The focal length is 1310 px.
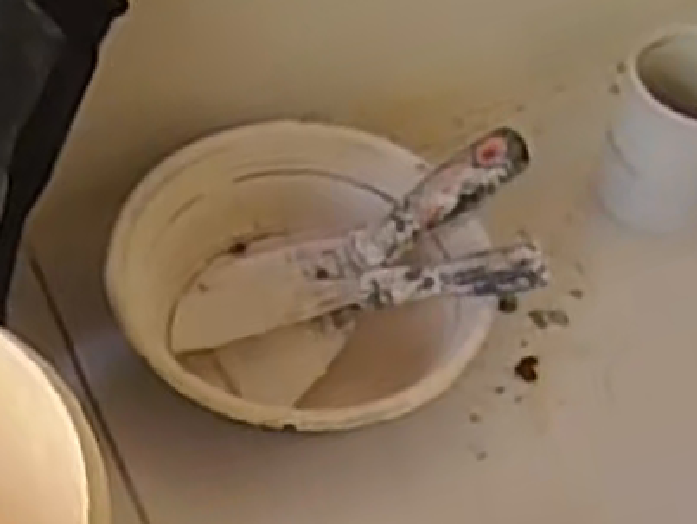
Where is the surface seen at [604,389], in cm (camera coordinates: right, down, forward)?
(14.4, 7.2, 74.0)

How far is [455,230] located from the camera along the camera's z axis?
724 millimetres

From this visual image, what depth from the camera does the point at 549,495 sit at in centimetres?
69.3

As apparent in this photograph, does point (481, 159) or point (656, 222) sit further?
point (656, 222)

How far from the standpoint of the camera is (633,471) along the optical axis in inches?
28.04

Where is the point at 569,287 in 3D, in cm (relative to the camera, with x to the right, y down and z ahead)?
(13.1, 1.6, 78.5)

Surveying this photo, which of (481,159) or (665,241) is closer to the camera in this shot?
(481,159)

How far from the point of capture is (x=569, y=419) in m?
0.725

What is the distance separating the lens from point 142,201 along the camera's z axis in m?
0.710

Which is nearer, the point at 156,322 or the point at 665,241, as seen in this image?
the point at 156,322

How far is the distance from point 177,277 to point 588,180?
0.272m

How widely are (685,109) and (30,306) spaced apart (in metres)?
0.388

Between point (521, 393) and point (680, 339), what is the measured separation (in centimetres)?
10.7

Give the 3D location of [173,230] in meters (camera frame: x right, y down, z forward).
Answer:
(-0.098, -0.017, 0.737)

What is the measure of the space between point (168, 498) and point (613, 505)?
9.30 inches

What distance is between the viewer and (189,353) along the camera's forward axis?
2.326ft

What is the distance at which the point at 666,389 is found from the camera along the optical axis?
2.445 feet

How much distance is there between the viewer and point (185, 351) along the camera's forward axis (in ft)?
2.326

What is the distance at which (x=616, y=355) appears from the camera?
758 mm

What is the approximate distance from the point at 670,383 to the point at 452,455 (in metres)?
0.140

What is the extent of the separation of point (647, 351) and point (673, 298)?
0.146 ft
